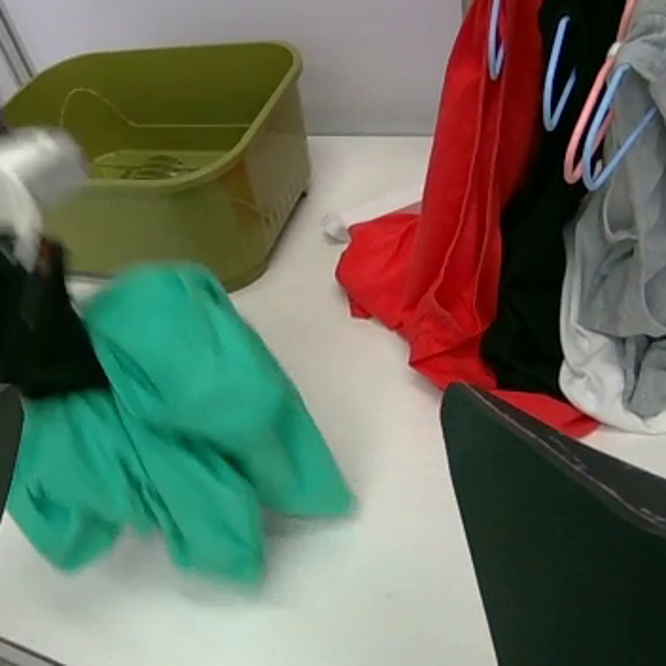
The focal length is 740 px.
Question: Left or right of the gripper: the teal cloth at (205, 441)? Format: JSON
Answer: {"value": "left"}

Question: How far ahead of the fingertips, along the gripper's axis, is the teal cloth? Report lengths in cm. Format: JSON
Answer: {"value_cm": 15.6}

